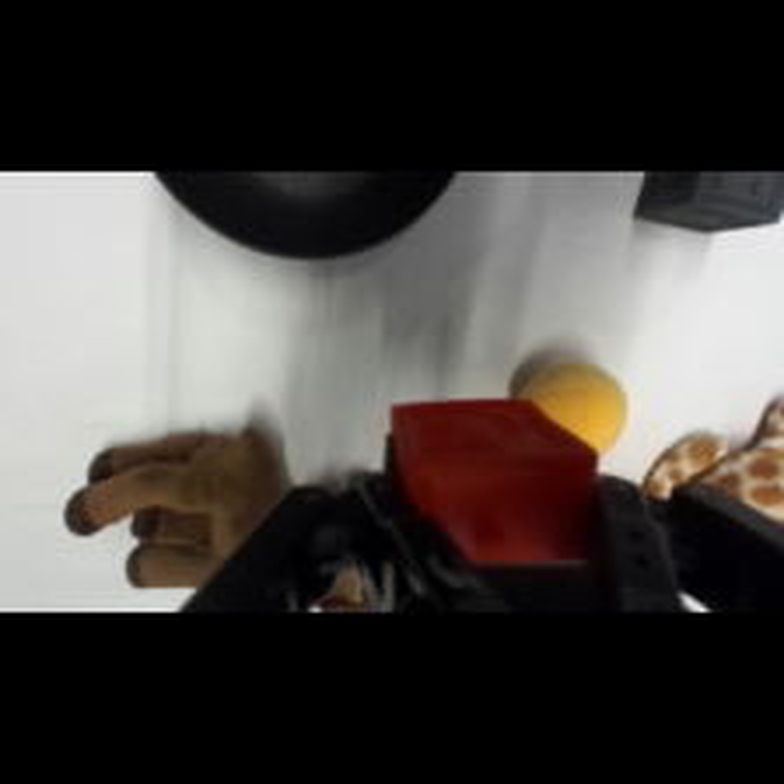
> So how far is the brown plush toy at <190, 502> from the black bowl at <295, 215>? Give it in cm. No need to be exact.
About 19 centimeters.
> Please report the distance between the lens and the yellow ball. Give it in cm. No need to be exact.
Estimated at 26 centimeters.
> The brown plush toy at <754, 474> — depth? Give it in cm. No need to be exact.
It's 30 centimeters away.
